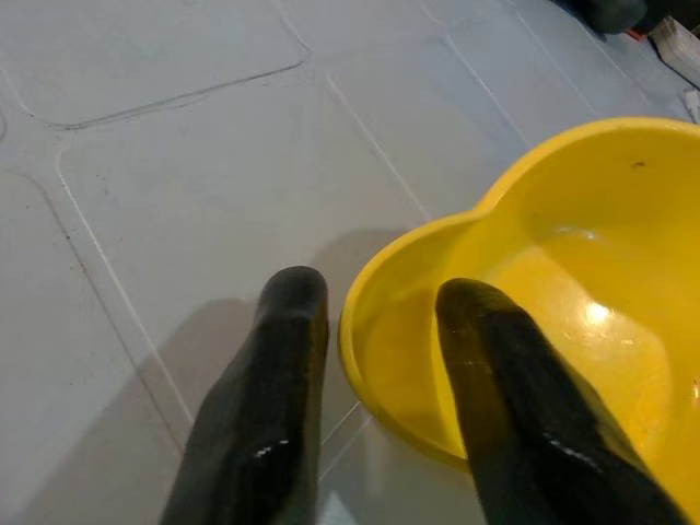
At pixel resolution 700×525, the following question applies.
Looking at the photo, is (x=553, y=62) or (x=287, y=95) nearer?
(x=287, y=95)

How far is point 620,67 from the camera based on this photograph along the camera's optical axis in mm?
361

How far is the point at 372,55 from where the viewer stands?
0.199m

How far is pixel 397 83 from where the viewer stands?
0.651 feet

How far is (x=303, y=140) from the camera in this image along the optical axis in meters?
0.157

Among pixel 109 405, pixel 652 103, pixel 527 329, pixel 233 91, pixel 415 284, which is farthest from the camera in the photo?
pixel 652 103

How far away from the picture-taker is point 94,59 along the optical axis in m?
0.133

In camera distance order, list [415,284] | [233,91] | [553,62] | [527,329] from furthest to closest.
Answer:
[553,62]
[233,91]
[415,284]
[527,329]

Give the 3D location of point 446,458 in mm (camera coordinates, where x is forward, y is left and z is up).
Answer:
(102, -21, -45)

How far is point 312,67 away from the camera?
6.95 inches

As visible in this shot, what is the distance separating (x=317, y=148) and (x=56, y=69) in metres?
0.080

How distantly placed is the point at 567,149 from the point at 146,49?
0.429 ft

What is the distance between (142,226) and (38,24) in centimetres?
7.1

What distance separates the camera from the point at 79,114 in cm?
12.3

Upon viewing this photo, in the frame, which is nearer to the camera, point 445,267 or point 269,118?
point 445,267

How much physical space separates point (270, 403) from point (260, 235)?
7.8 cm

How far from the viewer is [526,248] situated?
0.465ft

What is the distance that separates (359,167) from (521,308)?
96 mm

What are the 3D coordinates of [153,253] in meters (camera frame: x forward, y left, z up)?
(0.115, 0.052, 0.002)

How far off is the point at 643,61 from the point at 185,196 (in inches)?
17.26

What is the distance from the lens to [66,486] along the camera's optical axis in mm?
86

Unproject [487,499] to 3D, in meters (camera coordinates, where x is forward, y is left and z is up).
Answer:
(0.072, -0.022, -0.038)

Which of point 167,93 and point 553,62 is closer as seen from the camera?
point 167,93
